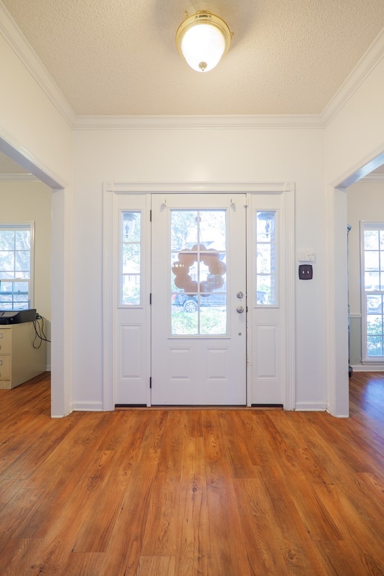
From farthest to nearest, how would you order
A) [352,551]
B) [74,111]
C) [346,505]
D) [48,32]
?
[74,111] > [48,32] > [346,505] > [352,551]

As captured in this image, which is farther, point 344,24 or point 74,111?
point 74,111

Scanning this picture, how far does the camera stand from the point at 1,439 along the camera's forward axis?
221 cm

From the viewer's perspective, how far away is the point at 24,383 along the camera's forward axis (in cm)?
354

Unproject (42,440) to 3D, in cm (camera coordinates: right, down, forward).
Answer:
(-121, 123, 219)

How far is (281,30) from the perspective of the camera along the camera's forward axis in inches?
70.2

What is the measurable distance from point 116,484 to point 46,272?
10.6 ft

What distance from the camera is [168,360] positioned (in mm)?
2754

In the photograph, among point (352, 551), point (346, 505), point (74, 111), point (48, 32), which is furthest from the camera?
point (74, 111)

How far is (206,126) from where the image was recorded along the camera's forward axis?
2705 mm

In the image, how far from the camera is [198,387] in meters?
2.75

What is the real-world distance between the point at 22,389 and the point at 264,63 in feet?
13.6

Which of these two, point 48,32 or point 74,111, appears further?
point 74,111

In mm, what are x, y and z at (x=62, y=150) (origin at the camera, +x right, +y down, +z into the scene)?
(-1218, -1291, 2545)

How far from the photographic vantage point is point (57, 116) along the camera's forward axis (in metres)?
2.47

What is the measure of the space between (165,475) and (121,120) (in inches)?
121

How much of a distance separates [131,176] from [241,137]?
116cm

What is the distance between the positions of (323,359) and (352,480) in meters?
1.15

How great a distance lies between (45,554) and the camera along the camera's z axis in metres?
1.25

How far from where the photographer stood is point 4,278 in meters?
4.07

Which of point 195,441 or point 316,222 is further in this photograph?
point 316,222

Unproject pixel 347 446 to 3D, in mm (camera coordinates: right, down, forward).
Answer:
(1207, 1226, 2105)

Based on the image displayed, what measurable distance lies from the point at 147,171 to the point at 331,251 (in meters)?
1.98
